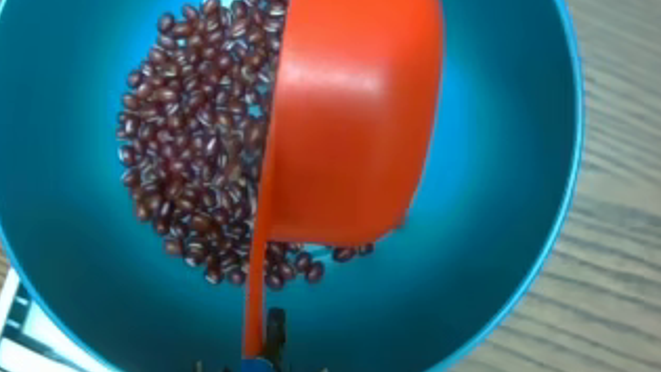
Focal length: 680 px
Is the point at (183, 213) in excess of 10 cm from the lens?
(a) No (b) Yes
b
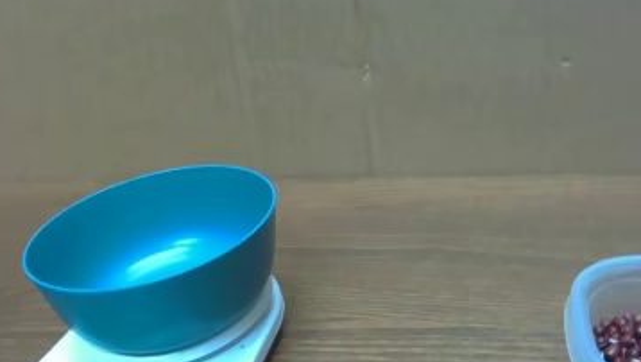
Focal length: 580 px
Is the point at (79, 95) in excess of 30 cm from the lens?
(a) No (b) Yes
b
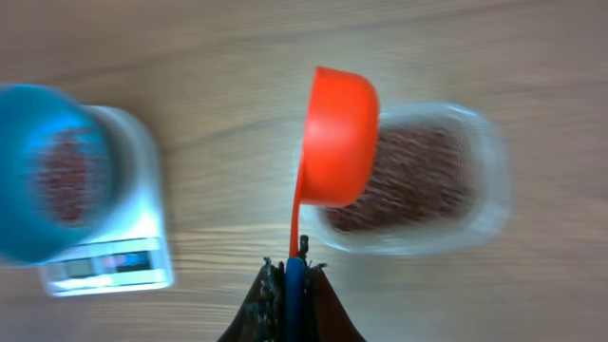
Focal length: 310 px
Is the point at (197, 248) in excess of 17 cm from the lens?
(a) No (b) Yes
b
